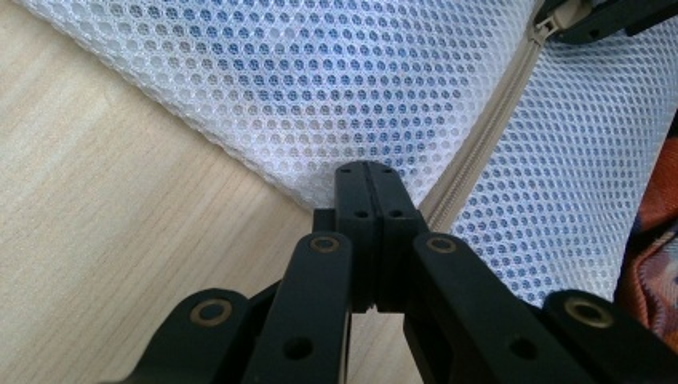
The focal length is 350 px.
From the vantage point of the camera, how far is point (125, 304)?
0.295 ft

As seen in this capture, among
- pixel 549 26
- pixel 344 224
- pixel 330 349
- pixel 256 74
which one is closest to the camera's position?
pixel 330 349

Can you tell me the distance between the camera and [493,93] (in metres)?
0.119

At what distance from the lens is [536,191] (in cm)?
12.3

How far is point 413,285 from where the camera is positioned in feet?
0.231

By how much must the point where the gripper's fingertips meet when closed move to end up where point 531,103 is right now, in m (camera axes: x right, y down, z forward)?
(0.059, -0.034, 0.011)

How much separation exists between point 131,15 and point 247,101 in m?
0.035

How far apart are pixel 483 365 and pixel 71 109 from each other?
0.109 metres

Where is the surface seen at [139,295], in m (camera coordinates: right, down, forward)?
(-0.053, 0.027, 0.091)

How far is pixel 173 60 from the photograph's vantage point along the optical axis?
9.2 centimetres

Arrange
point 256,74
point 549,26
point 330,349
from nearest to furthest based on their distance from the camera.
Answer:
1. point 330,349
2. point 256,74
3. point 549,26

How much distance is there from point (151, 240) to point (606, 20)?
0.160 m

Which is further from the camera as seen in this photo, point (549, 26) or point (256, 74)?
point (549, 26)

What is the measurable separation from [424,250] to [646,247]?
155mm

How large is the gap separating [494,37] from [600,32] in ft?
0.127

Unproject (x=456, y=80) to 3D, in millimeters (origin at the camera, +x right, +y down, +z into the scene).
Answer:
(37, -35, 108)

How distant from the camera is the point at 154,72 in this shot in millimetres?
91

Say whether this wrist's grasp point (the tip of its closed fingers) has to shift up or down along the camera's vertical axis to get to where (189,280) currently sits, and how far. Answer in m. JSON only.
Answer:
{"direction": "down", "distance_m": 0.022}

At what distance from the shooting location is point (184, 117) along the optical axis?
95 mm

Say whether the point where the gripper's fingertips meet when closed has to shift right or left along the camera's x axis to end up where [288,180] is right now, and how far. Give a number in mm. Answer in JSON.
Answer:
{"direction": "left", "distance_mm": 25}

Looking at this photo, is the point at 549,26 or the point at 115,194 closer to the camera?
the point at 115,194

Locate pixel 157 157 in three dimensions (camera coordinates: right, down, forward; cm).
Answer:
(-5.0, -1.0, 9.5)

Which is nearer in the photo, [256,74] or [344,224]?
[344,224]

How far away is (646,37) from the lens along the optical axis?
0.466ft

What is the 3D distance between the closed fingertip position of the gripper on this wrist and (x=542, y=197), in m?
0.065

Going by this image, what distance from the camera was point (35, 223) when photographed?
0.280ft

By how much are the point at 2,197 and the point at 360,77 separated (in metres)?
0.099
